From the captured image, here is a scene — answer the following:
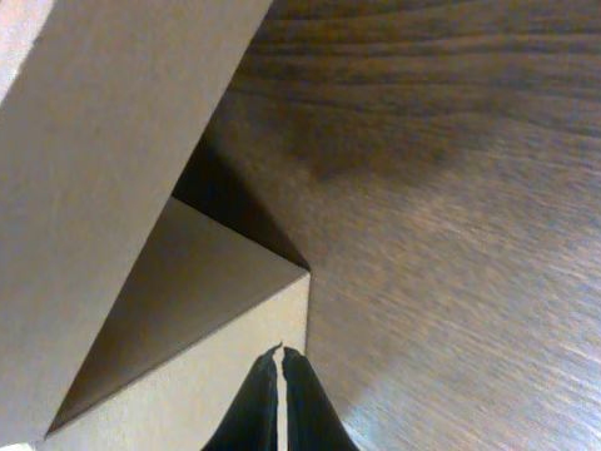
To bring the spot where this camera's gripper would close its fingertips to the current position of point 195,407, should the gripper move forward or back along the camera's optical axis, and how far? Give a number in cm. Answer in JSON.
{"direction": "forward", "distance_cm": 3.5}

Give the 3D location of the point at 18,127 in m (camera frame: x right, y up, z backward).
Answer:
(-0.045, 0.016, -0.062)

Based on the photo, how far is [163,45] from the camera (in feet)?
0.244

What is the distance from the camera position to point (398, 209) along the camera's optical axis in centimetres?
12.3

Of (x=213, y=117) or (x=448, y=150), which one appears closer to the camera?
(x=448, y=150)

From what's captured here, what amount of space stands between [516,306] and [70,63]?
11.5 centimetres

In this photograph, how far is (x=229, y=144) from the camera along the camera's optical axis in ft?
0.546

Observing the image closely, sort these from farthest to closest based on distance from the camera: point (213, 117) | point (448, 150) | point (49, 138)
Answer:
point (213, 117), point (448, 150), point (49, 138)

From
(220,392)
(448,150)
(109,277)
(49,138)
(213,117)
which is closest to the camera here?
(49,138)

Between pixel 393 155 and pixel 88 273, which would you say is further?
pixel 393 155

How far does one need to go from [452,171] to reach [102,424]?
110 millimetres

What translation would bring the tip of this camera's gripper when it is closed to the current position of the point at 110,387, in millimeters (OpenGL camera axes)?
(-43, -6, -4)

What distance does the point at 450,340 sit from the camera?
12.7cm

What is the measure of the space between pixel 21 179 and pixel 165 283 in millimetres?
80

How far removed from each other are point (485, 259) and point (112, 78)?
0.323 feet

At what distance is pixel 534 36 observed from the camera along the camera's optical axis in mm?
86

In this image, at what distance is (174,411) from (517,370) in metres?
0.100

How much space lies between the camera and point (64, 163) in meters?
0.068

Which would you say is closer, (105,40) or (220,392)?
(105,40)

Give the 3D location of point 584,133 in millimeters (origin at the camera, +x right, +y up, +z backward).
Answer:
(59, 19, -87)

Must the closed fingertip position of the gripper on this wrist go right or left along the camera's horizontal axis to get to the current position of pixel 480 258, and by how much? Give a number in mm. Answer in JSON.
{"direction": "right", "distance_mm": 52}

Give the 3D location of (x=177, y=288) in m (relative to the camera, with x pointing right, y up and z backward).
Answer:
(-0.042, -0.022, -0.138)

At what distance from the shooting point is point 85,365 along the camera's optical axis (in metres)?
0.103

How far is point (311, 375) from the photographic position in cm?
7.9

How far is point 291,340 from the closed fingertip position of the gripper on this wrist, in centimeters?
7.1

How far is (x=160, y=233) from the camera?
0.557 feet

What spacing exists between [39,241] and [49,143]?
0.058ft
